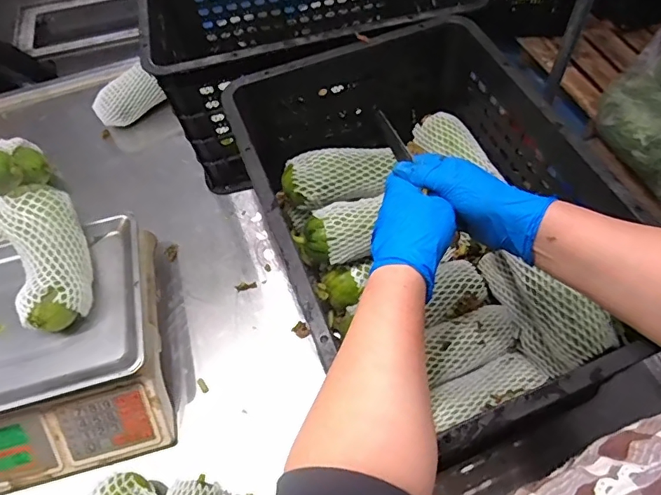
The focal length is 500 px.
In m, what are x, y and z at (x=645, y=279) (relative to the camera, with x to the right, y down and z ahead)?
(0.251, 0.026, 0.386)

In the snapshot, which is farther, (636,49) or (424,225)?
(636,49)

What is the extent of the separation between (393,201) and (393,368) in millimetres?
172

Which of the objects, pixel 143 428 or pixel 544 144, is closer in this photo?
pixel 544 144

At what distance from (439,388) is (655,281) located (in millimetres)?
304

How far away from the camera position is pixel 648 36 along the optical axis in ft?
7.384

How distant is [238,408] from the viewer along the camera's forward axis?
0.700 meters

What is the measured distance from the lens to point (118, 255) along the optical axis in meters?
0.710

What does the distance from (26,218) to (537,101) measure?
65.5 centimetres

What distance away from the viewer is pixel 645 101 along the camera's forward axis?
5.468 feet

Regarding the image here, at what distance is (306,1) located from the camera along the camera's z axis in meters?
0.973

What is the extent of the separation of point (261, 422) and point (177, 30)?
732mm

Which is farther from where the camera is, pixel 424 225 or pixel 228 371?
pixel 228 371

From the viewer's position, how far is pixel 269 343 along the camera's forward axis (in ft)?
2.387

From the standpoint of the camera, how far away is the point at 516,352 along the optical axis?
646 mm

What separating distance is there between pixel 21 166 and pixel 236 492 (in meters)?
0.627

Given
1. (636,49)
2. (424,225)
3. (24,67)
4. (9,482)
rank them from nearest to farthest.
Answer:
(424,225), (9,482), (24,67), (636,49)

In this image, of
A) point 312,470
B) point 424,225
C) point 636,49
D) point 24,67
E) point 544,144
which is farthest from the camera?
point 636,49

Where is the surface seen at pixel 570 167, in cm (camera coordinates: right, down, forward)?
(27.6, -9.2, 55.4)

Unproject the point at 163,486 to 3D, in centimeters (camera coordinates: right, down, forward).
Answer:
(-21.9, 31.5, 68.5)

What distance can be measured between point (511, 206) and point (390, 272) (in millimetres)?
127

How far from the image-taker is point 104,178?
1153mm

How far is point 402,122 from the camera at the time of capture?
31.40 inches
